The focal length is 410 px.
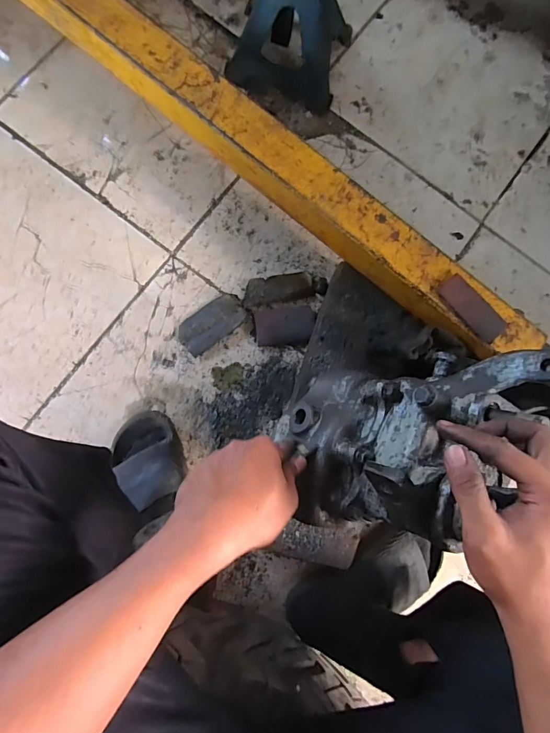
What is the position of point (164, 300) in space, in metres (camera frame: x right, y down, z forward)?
(-0.185, -0.110, 0.691)

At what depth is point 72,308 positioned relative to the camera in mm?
671

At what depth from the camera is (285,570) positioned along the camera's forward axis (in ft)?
2.128

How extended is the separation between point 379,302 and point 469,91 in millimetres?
455

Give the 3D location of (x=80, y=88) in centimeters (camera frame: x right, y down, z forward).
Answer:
(-32.4, -46.4, 69.1)

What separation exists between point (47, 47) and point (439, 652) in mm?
1035

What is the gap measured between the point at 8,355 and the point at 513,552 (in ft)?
2.320

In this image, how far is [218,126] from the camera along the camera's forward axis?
21.94 inches

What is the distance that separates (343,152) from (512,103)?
1.075 ft

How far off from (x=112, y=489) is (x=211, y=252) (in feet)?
1.357

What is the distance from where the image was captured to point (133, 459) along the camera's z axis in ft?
2.036

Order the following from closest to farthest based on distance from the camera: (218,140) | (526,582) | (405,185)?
(526,582) → (218,140) → (405,185)

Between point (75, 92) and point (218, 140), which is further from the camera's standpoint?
point (75, 92)

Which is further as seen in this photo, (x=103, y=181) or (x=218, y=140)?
(x=103, y=181)

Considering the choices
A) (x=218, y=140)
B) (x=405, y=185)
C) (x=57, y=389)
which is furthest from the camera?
(x=405, y=185)

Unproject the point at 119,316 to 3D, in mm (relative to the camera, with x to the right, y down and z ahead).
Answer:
(-255, -83, 682)

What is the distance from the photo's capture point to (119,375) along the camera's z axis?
670mm

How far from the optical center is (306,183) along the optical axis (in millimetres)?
562

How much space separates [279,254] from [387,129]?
308 mm

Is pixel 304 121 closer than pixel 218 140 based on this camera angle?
No

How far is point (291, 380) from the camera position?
2.275 feet

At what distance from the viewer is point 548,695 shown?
0.857 feet

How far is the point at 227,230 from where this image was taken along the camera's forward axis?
0.712 metres
